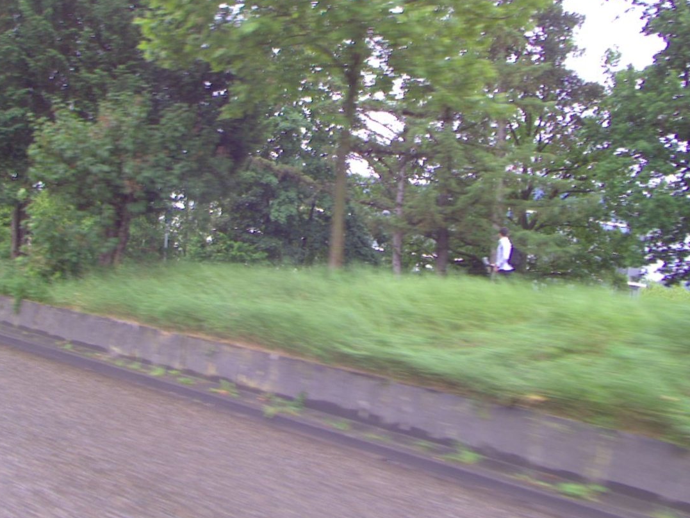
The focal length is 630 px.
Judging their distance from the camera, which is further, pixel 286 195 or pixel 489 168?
pixel 286 195

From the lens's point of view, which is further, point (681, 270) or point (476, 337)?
point (681, 270)

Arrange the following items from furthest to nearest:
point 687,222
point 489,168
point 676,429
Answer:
point 687,222
point 489,168
point 676,429

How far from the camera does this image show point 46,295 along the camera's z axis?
33.0ft

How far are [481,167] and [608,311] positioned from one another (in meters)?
14.0

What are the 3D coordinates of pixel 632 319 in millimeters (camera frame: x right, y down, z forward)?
(3109, 646, 7236)

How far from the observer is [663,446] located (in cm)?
531

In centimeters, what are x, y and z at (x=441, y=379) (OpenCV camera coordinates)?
(95, 116, 637)

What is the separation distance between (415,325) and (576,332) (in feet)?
5.58

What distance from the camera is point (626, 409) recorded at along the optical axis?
218 inches

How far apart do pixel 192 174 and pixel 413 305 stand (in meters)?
4.69

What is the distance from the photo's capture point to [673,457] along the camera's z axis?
5258 mm

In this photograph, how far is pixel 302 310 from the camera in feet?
25.1

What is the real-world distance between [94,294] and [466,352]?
5758 millimetres

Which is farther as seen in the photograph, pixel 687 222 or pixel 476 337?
pixel 687 222

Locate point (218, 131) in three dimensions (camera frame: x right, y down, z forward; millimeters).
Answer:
(-2705, -2578, 13232)

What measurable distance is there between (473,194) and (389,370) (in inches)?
512

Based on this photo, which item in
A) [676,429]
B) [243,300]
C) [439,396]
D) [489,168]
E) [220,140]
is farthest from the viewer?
[489,168]

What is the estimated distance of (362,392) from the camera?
6.71m

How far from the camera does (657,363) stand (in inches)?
233

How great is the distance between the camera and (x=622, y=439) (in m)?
5.46

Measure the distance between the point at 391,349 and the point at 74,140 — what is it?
774 cm

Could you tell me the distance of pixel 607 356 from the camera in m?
6.64
